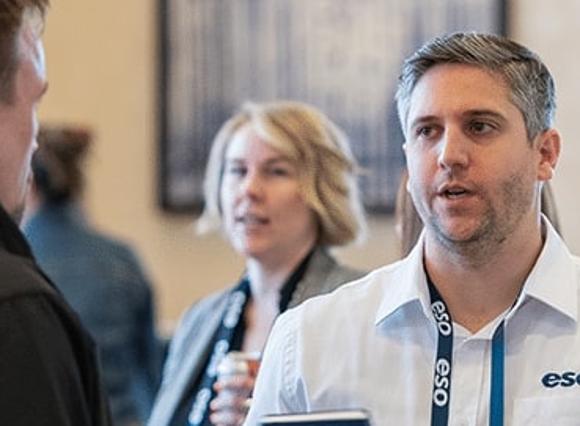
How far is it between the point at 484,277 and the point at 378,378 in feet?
0.72

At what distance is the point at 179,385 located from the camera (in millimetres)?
7031

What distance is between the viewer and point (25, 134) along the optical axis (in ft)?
12.8

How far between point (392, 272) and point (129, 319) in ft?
16.7

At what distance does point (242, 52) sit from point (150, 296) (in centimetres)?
235

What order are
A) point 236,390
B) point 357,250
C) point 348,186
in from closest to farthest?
point 236,390 < point 348,186 < point 357,250

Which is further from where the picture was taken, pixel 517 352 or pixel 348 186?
pixel 348 186

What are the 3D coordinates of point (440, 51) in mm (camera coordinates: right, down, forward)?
(227, -244, 4646)

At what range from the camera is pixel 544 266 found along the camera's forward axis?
455cm

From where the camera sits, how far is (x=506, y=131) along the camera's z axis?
15.0 feet

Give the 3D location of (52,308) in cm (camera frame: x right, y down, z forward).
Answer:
(-27, 11, 354)

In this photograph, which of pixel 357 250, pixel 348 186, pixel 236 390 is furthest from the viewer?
pixel 357 250

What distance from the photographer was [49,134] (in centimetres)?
1046

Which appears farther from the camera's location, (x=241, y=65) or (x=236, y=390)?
(x=241, y=65)

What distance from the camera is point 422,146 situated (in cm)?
466

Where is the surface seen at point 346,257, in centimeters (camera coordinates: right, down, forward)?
(21, 17, 1155)

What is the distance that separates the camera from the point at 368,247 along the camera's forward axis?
11.5 m

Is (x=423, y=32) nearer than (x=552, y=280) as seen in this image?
No

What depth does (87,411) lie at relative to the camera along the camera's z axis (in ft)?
11.7

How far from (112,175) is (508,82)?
7850 mm

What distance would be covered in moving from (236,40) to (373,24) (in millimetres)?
669

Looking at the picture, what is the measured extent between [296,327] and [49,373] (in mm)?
1344

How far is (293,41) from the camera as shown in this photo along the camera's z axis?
39.2ft
